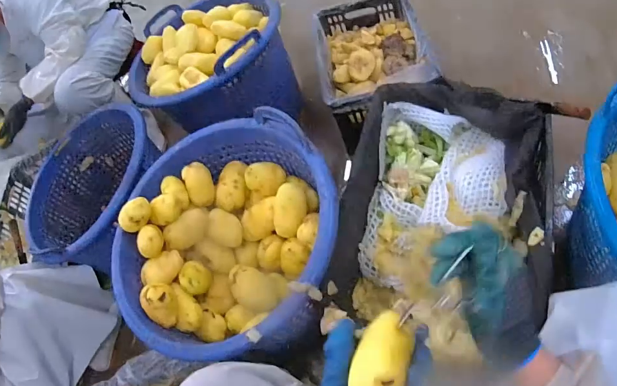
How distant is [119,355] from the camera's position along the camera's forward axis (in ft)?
3.442

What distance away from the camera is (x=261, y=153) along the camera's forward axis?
0.805 metres

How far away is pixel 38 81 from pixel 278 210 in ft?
2.675

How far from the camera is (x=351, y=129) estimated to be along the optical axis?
0.966 m

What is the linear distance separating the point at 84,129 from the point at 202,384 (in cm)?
90.2

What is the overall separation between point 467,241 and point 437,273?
4.2 cm

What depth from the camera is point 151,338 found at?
617 millimetres

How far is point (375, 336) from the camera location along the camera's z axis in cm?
35.8

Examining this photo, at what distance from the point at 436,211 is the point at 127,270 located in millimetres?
589

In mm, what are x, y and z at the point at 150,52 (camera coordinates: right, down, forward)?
(-452, -420, 1038)

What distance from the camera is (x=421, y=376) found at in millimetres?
364

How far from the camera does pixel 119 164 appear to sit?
3.869 ft

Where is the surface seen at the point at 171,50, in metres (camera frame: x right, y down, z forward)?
(-0.368, -0.396, 0.986)

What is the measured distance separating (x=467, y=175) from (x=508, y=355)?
1.381 ft

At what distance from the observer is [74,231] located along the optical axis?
107.5cm

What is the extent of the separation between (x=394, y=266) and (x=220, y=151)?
41.3cm

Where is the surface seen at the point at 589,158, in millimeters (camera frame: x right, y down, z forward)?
(449, -76, 525)

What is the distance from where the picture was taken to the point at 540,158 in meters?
0.608
